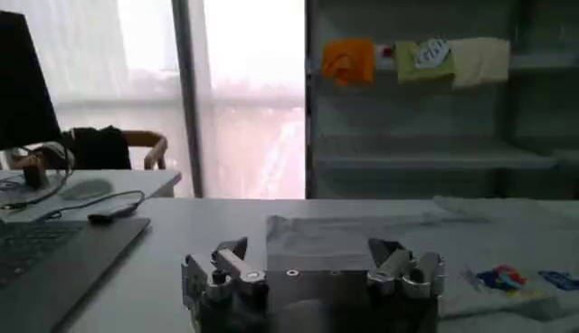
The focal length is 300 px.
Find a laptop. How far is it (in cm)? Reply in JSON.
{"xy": [59, 254], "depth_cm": 42.3}
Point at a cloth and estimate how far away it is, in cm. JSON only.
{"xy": [348, 53], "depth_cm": 102.1}
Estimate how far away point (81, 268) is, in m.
0.391
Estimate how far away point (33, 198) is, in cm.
64.7
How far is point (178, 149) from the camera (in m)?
1.844
